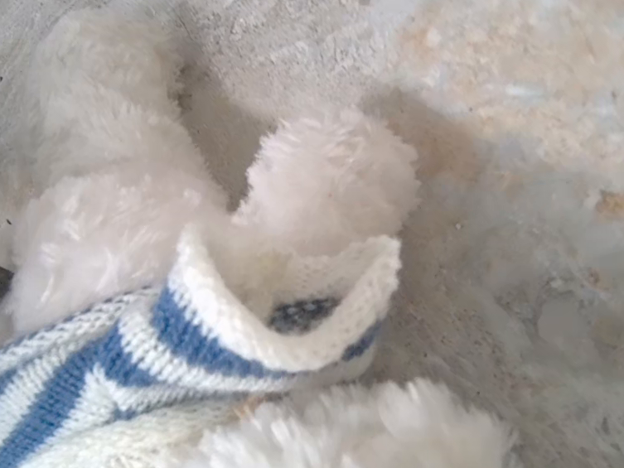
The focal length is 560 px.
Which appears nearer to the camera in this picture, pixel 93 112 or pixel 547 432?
pixel 547 432

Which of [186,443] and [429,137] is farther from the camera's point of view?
[429,137]

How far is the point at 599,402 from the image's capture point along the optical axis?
0.142 m

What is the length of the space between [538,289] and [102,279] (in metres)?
0.115

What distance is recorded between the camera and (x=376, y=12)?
203 millimetres

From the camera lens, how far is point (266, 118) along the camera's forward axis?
22.3 centimetres

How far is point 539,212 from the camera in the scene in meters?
0.159

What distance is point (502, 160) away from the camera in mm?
167

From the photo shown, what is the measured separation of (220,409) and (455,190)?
0.331 feet

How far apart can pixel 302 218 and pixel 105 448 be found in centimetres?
6.9

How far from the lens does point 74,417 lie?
113mm

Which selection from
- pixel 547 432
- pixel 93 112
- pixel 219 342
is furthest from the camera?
pixel 93 112

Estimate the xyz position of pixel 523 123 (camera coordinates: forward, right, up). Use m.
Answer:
(0.166, 0.061, 0.029)

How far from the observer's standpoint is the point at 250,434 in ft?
0.323

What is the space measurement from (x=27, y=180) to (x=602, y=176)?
0.968 feet

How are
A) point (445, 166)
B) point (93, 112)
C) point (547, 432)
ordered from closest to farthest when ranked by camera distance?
point (547, 432) → point (445, 166) → point (93, 112)

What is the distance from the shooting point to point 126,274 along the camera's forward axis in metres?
0.137

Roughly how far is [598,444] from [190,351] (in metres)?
0.105

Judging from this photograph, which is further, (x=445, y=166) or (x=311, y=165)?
(x=445, y=166)

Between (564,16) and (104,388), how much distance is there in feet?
0.505

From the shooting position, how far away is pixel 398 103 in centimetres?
19.1

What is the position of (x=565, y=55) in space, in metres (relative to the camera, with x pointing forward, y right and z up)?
(0.164, 0.071, 0.047)

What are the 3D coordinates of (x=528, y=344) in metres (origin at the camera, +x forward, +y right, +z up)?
(0.154, 0.058, -0.029)
